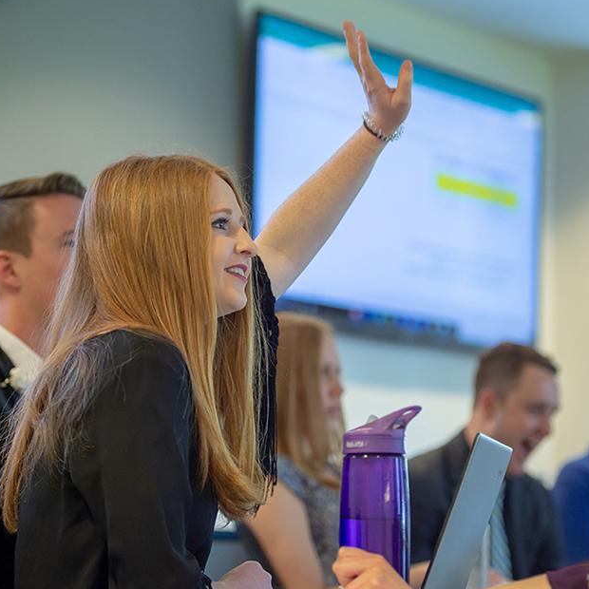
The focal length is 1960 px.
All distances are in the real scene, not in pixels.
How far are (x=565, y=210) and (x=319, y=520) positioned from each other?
3.08 meters

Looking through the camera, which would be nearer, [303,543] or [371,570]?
[371,570]

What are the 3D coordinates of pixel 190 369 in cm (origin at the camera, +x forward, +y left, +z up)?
(220, 12, -8)

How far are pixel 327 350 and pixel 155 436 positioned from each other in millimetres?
2898

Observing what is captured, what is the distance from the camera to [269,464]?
2.61 metres

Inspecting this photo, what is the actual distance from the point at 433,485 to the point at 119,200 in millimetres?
2548

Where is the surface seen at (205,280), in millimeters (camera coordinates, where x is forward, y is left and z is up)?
(2269, 103, 16)

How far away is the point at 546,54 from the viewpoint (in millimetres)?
7282

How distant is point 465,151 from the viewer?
6739 millimetres

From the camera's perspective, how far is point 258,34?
5706mm

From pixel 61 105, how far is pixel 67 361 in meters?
2.91

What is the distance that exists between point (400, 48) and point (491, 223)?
76cm

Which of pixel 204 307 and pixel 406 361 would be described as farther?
pixel 406 361

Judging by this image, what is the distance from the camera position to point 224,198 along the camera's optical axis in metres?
2.39

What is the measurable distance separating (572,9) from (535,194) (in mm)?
881

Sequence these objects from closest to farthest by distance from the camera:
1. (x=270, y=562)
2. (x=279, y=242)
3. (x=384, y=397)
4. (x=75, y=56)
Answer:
(x=279, y=242), (x=270, y=562), (x=75, y=56), (x=384, y=397)

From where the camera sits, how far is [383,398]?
6279 millimetres

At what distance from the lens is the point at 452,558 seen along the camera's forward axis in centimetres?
247

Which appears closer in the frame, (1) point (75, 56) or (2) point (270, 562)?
(2) point (270, 562)

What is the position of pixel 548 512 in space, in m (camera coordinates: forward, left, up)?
(5.34, -0.69, -0.59)

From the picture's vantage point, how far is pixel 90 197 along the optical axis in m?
2.39

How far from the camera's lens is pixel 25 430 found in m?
2.26

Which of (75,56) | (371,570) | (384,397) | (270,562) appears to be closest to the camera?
(371,570)
